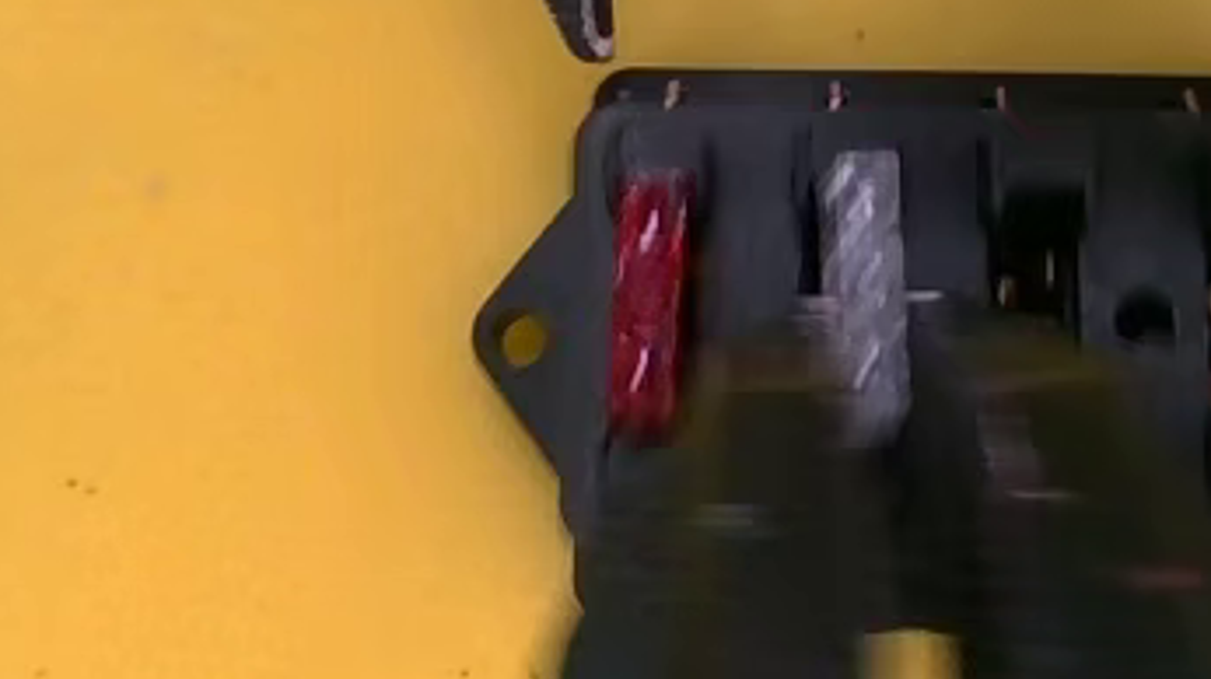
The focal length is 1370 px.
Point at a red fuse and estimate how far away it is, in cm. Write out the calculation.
Position in the image: (645, 306)
Opposite edges: (642, 443), (658, 174)
Size in the image = sqrt((658 - 642)^2 + (443 - 174)^2) = 269 px
Actual size: about 2.0 cm
Distance = focal length * actual size / size in the image = 1370 * 2.0 / 269 = 10.2 cm
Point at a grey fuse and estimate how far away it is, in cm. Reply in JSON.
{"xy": [866, 292], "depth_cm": 10.4}
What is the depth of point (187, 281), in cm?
12.8
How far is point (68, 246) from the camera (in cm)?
12.8
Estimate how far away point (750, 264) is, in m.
0.10
